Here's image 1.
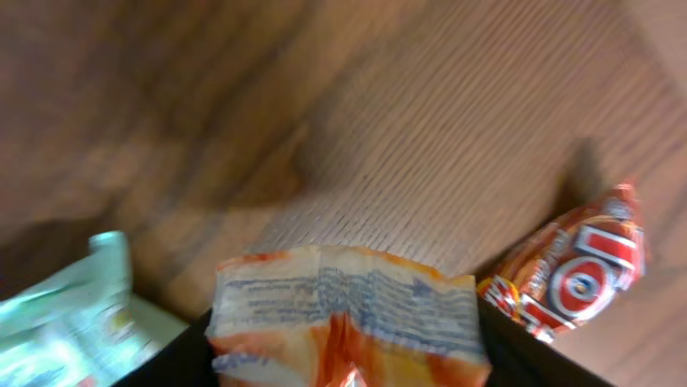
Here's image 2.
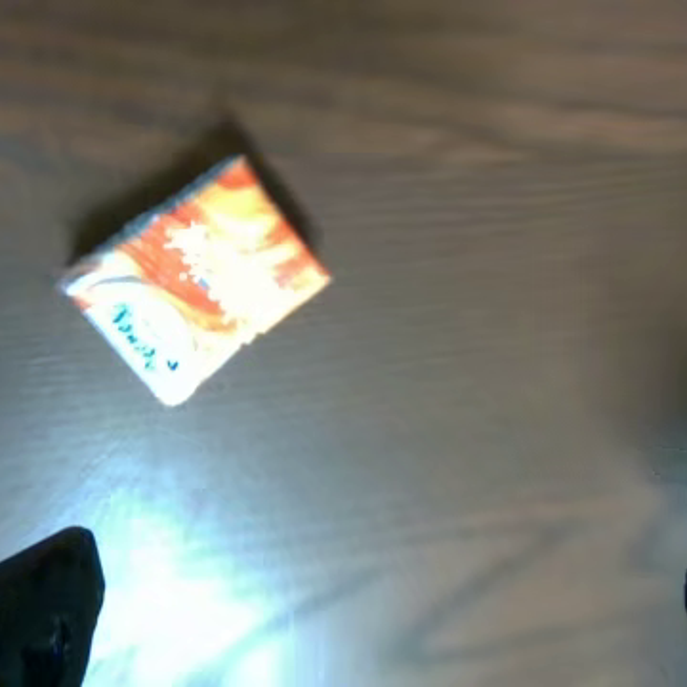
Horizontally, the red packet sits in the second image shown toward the left.
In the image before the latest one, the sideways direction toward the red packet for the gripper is right.
